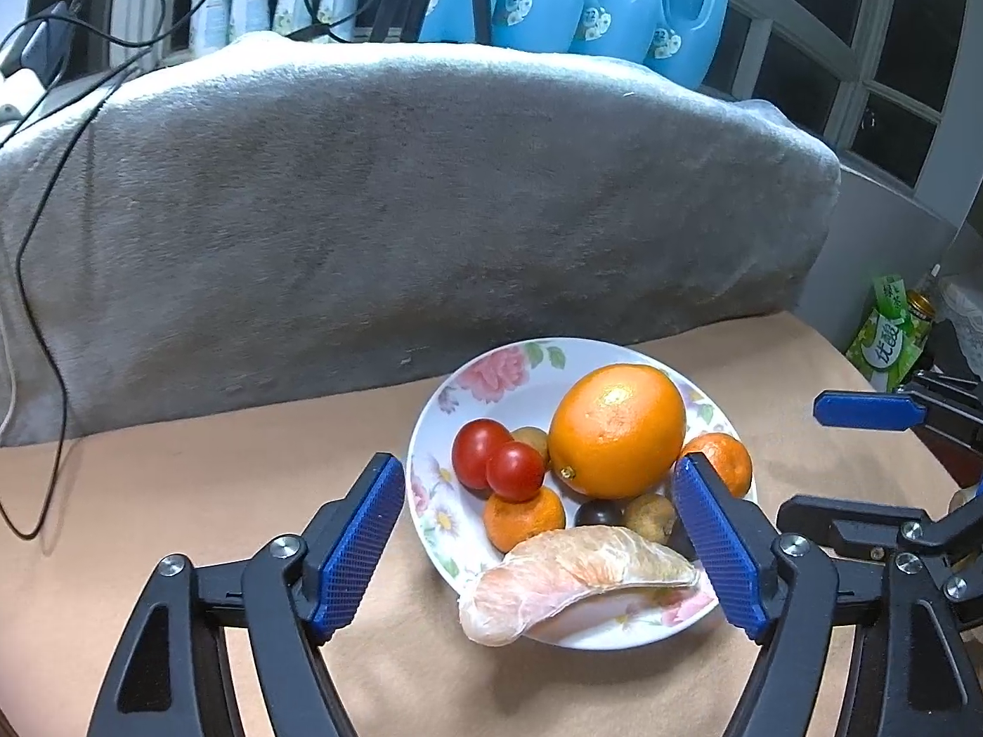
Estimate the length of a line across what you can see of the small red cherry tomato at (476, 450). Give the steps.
Real span ≈ 3.3 cm
Opposite edges: (461, 483), (492, 420)
Span in pixels = √((492 - 461)² + (483 - 420)²) = 70 px
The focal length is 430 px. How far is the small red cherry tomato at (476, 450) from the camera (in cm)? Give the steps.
Distance from the camera = focal length × real span / span in pixels = 430 × 3.3 / 70 = 20.3 cm
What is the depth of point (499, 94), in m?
0.17
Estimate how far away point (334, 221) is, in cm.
17.5
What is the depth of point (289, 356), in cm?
21.0
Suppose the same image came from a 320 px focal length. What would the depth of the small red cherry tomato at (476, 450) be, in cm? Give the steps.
Distance from the camera = focal length × real span / span in pixels = 320 × 3.3 / 70 = 15.1 cm
